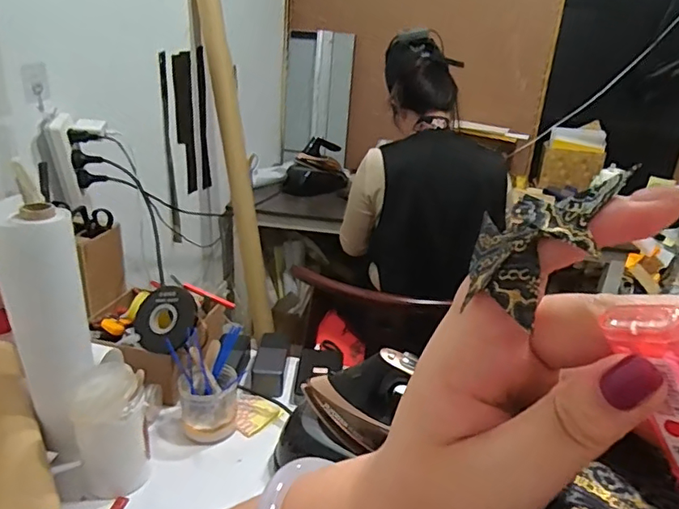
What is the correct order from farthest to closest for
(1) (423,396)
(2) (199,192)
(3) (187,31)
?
1. (2) (199,192)
2. (3) (187,31)
3. (1) (423,396)

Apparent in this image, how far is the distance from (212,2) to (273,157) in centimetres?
99.4

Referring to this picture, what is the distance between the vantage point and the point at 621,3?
6.319 feet

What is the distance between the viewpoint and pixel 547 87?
81.99 inches

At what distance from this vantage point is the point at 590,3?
1.942 metres

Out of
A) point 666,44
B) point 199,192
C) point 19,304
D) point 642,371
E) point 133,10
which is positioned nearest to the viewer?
point 642,371

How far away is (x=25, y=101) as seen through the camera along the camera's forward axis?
3.110 feet

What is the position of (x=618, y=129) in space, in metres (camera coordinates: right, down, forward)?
(1.128, -0.502, 2.099)

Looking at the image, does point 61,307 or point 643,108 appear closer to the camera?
point 61,307

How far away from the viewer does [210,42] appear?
1.458 m

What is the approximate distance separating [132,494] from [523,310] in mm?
712

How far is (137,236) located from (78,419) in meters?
0.572

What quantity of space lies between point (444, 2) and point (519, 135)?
61.9cm

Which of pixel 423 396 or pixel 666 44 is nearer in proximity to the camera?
pixel 423 396

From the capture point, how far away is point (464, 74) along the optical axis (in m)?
2.211

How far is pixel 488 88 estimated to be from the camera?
7.130 ft

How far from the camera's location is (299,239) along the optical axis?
6.812 feet

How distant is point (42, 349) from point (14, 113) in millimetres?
460

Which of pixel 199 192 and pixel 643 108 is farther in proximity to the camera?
pixel 643 108

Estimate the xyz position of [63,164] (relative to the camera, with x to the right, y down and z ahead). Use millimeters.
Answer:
(-509, -165, 1000)

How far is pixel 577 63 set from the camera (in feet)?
6.667

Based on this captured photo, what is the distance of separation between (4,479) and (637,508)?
0.737 metres

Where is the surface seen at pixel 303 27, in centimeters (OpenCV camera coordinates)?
(-15.0, -94.9, 223.2)
